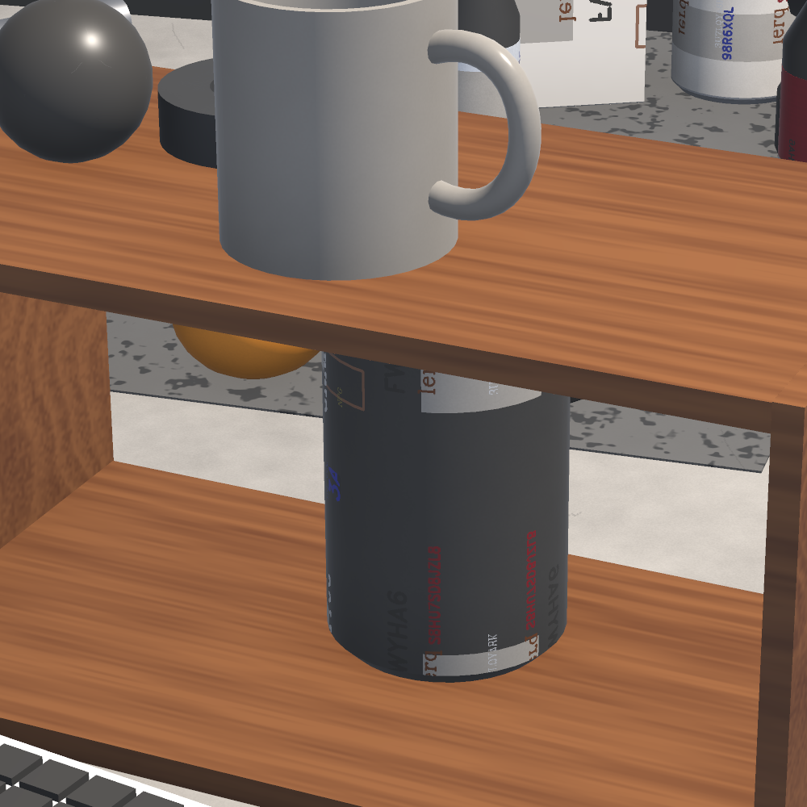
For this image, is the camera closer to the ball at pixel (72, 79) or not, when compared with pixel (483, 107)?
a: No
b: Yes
b
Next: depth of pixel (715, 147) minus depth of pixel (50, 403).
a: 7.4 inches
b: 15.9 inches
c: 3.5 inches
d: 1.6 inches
b
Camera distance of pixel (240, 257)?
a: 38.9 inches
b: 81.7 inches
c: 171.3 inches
a
